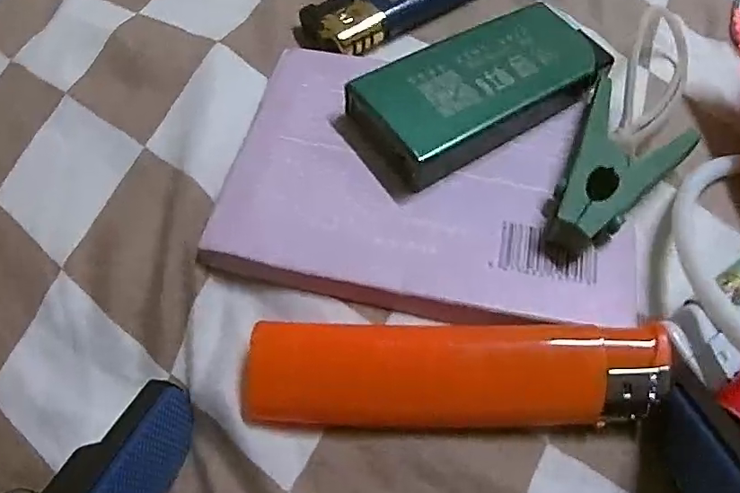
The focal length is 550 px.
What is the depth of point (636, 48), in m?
0.156
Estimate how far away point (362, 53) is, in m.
0.147
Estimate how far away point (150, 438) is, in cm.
8.5
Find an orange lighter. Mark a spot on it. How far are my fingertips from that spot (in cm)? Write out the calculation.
Where the fingertips would meet: at (418, 373), depth ≈ 13.1 cm
Orange lighter: at (451, 377), depth ≈ 9.6 cm
Forward = object depth - fingertip depth = 9.6 - 13.1 = -3.5 cm
Right of the fingertips ≈ 0.6 cm
Down from the fingertips ≈ -0.9 cm
Total distance = sqrt(forward^2 + right^2 + down^2) = sqrt((-3.5)^2 + 0.6^2 + (-0.9)^2) = 3.7 cm
